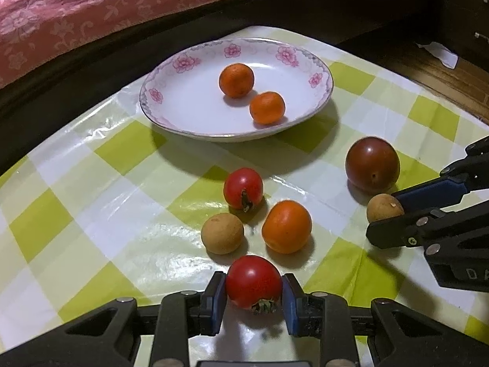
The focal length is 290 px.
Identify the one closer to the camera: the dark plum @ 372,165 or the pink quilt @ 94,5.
The dark plum, I think.

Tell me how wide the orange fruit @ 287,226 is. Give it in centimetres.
3.0 centimetres wide.

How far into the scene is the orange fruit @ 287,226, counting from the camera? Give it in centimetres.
About 17.2 centimetres from the camera.

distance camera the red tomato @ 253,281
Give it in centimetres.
The camera is 13.7 centimetres from the red tomato @ 253,281.

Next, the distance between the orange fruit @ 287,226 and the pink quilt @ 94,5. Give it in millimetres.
Estimated: 308 millimetres.

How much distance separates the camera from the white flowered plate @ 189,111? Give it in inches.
Its depth is about 10.4 inches.

